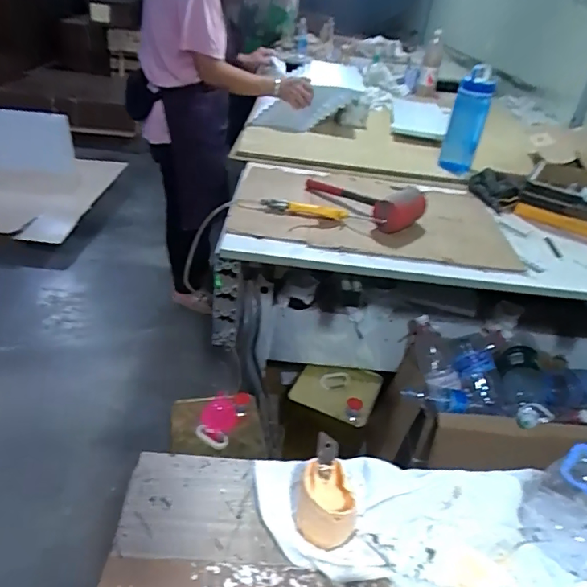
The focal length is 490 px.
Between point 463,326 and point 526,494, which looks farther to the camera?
point 463,326

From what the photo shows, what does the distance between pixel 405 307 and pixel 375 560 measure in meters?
1.082

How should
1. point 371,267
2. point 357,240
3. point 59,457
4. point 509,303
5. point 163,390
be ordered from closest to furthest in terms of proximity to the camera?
point 371,267
point 357,240
point 509,303
point 59,457
point 163,390

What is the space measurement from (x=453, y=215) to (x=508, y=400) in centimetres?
53.0

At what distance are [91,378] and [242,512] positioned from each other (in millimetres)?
1677

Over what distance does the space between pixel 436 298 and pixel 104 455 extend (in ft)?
3.846

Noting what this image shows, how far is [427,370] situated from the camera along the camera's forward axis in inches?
54.62

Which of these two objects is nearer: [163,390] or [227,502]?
[227,502]

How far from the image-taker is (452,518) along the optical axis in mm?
487

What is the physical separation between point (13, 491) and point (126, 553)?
1.391 metres

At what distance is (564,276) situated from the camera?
3.510ft

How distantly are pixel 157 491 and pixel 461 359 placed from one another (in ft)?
3.370

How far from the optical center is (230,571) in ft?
1.417

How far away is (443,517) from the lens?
1.594 feet

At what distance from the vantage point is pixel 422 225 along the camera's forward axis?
1.151m

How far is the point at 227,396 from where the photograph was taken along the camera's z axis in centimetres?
139.4

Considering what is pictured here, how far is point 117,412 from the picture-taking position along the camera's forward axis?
1737 mm

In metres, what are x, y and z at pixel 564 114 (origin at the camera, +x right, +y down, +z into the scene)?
(1.286, -0.848, 2.312)

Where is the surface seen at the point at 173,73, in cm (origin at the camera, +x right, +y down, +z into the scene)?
(-42.3, -77.3, 171.6)

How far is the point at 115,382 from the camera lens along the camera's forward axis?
193.5 cm

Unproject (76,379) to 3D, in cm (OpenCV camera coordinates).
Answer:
(-87.3, 34.5, 196.5)

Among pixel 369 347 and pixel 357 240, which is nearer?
pixel 357 240

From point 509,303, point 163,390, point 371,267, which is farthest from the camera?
point 163,390
